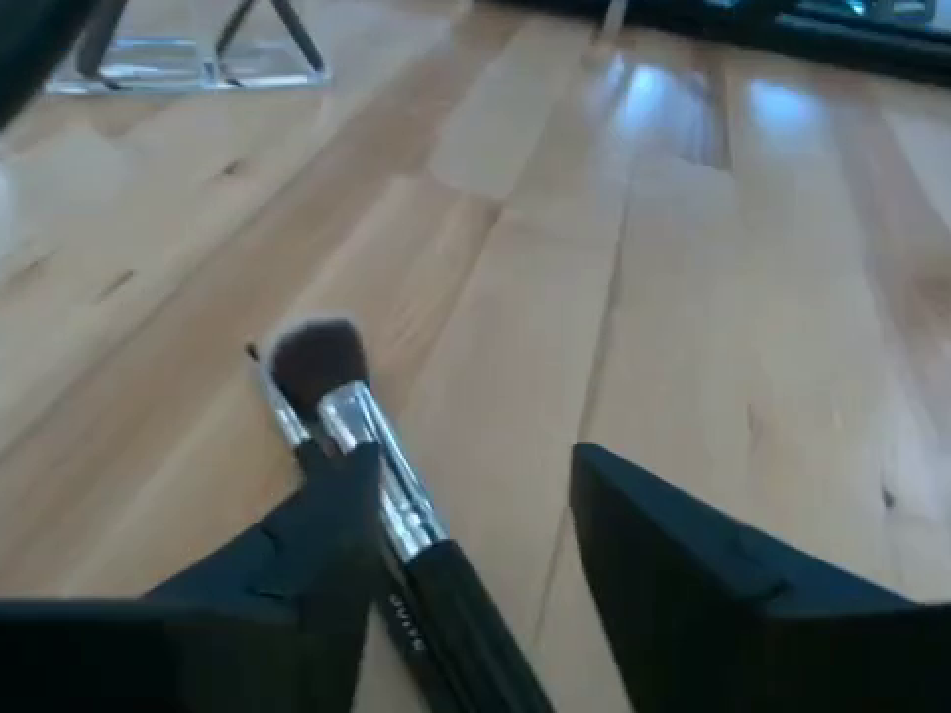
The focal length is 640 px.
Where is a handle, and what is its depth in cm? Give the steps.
Pixel: (478, 650)
Edge pixels: (439, 658), (501, 622)
Size in pixels = √((501 - 439)² + (658 - 622)²) = 72 px
Real size ≈ 1.2 cm
Distance = focal length · real size / size in pixels = 640 · 1.2 / 72 = 10.7 cm
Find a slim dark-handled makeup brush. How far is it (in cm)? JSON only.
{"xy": [319, 355], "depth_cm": 15.9}
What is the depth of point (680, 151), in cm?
29.8
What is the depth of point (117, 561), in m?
0.126
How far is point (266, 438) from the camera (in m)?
0.152
